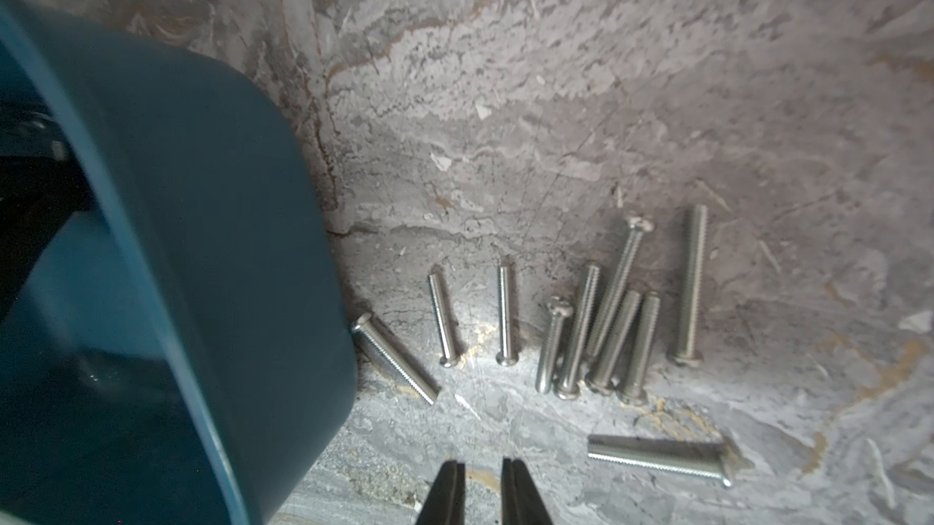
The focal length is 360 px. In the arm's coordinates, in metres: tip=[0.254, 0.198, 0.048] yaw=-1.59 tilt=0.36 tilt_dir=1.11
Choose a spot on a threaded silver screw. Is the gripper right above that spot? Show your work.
Threaded silver screw: pixel (568, 391)
Going straight down, the gripper lands at: (523, 391)
Gap right in the image ≈ 0.016 m
Gap up in the image ≈ 0.008 m
Image right, in the arm's axes = (cos(yaw), sin(yaw)) = (cos(-1.59), sin(-1.59)) = (-0.019, -1.000)
Image up, in the arm's axes = (-sin(yaw), cos(yaw)) = (1.000, -0.019)
Move = gap right × image right + gap up × image up = 0.016 × (-0.019, -1.000) + 0.008 × (1.000, -0.019) = (0.008, -0.016) m
Goal = tip + move = (0.254, 0.198) + (0.008, -0.016) = (0.262, 0.182) m
Length of the move = √(0.008² + (-0.016)²) = 0.018 m
Lined up (within 0.02 m)? 0.018 < 0.02, so yes
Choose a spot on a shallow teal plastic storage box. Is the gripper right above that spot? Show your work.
Shallow teal plastic storage box: pixel (177, 358)
Going straight down, the gripper lands at: (523, 391)
Gap right in the image ≈ -0.067 m
Gap up in the image ≈ 0.036 m
Image right, in the arm's axes = (cos(yaw), sin(yaw)) = (cos(-1.59), sin(-1.59)) = (-0.019, -1.000)
Image up, in the arm's axes = (-sin(yaw), cos(yaw)) = (1.000, -0.019)
Move = gap right × image right + gap up × image up = -0.067 × (-0.019, -1.000) + 0.036 × (1.000, -0.019) = (0.037, 0.066) m
Goal = tip + move = (0.254, 0.198) + (0.037, 0.066) = (0.291, 0.264) m
Length of the move = √(0.037² + 0.066²) = 0.076 m
Lined up (within 0.02 m)? 0.076 ≥ 0.02, so no
